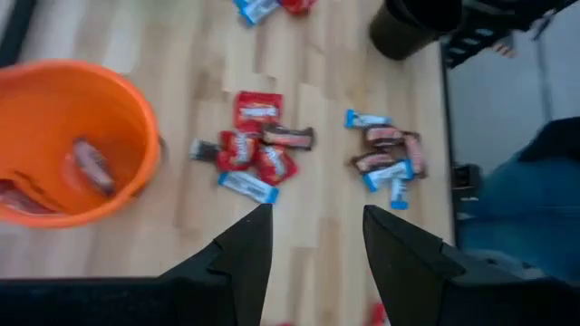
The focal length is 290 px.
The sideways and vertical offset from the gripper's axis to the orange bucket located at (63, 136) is 29.6 cm left and 3.4 cm down.
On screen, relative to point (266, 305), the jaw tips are higher.
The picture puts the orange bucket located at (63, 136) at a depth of 36.2 cm.
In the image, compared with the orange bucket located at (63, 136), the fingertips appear lower.
